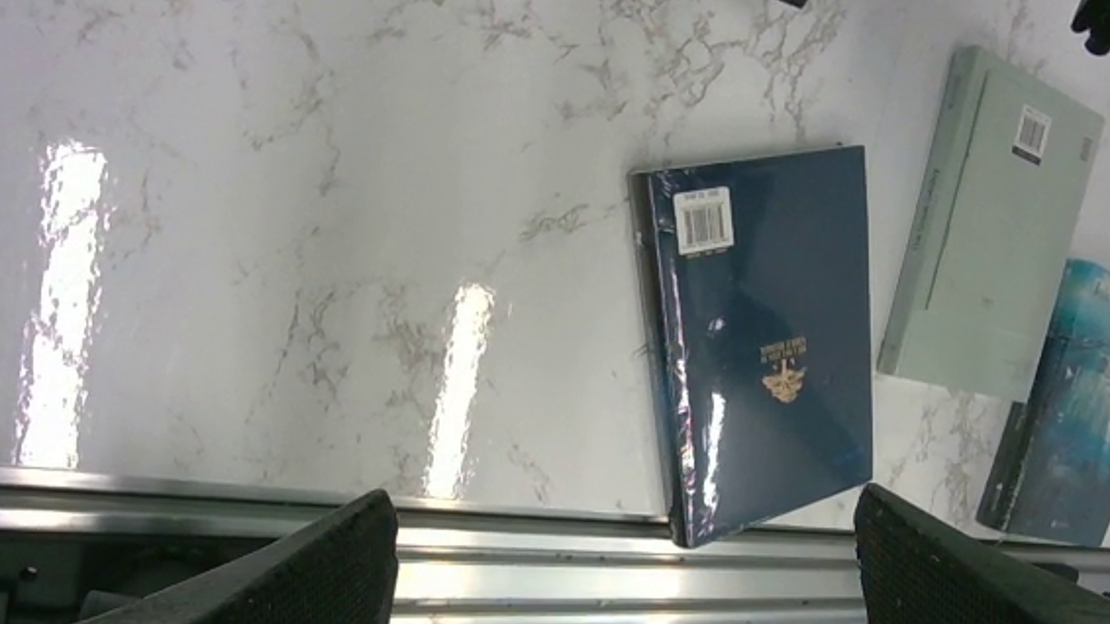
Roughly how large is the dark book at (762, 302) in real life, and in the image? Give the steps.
True size ≈ 21.2 cm
Edge pixels: (747, 162), (786, 511)
Apparent size = √((786 − 747)² + (511 − 162)²) = 351 px
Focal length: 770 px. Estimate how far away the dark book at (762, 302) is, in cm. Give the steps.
Depth = focal length × true size / apparent size = 770 × 21.2 / 351 = 46.5 cm
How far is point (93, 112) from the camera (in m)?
0.297
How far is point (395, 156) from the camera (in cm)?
35.2
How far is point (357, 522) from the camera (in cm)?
12.8
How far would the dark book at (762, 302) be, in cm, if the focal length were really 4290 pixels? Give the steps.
Depth = focal length × true size / apparent size = 4290 × 21.2 / 351 = 259.1 cm
